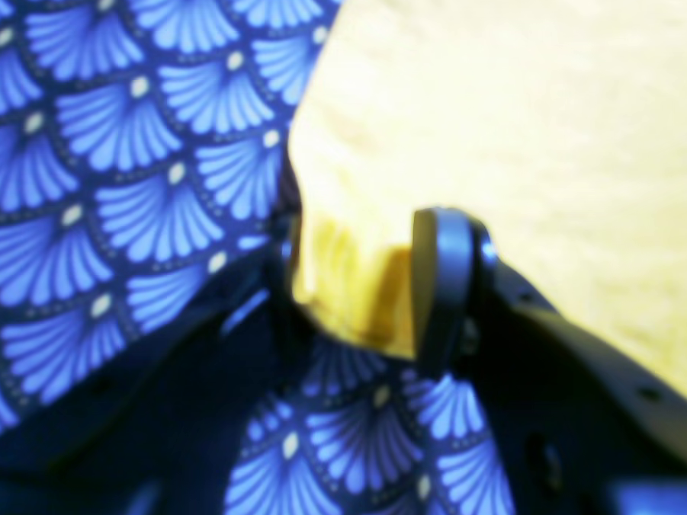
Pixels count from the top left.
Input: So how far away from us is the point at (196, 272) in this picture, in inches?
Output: It's roughly 5.7 in from the lens.
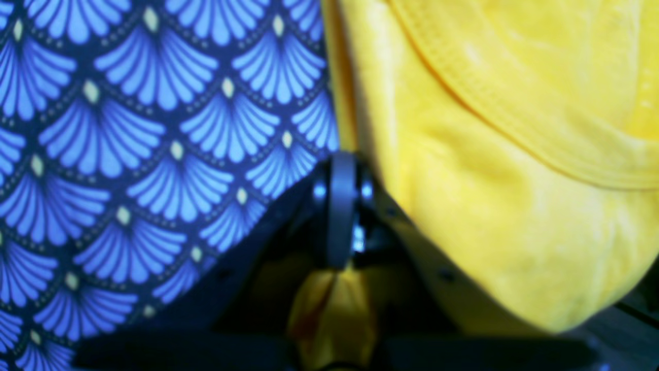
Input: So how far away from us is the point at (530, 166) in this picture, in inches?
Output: It's roughly 5.7 in from the lens.
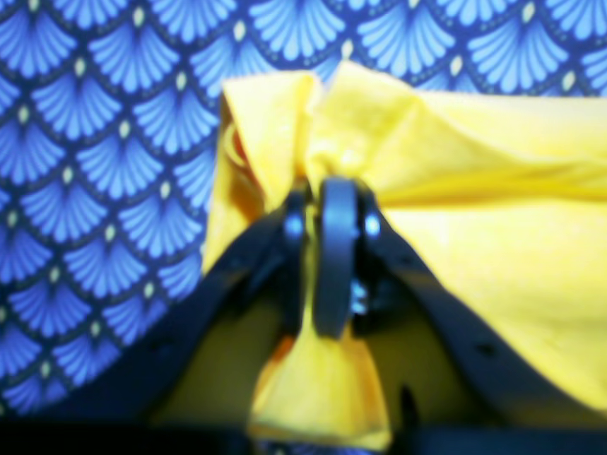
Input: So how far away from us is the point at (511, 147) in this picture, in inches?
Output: It's roughly 4.4 in from the lens.
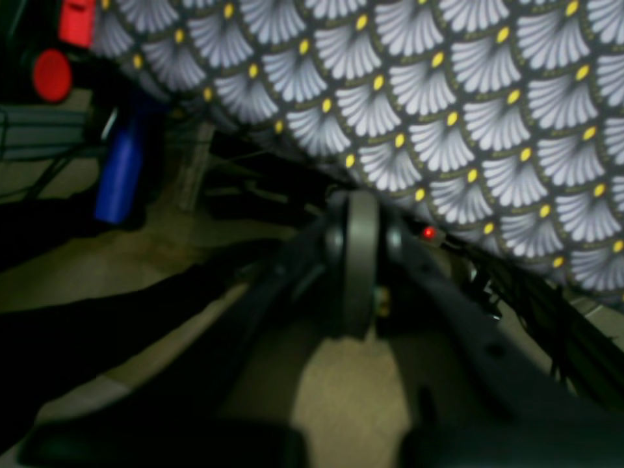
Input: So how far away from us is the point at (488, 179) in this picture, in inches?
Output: It's roughly 6.3 in from the lens.
